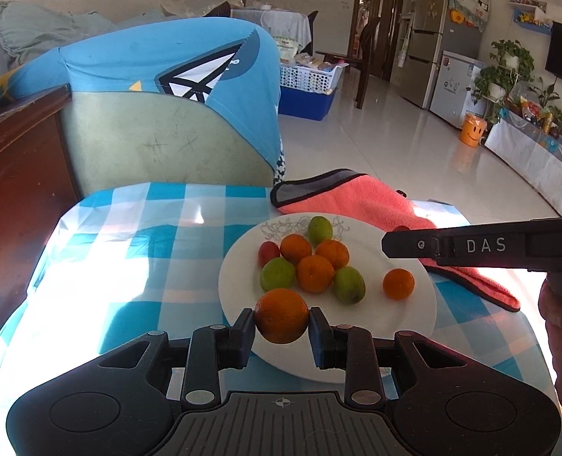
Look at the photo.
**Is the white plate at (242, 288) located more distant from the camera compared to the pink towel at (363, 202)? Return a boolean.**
False

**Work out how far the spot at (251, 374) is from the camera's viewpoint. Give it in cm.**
19.1 cm

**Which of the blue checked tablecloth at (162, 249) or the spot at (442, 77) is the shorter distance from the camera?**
The blue checked tablecloth at (162, 249)

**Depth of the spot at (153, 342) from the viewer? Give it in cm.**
8.5 cm

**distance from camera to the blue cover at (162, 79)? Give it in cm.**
29.8 cm

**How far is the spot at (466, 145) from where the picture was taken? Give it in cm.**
190.7 cm

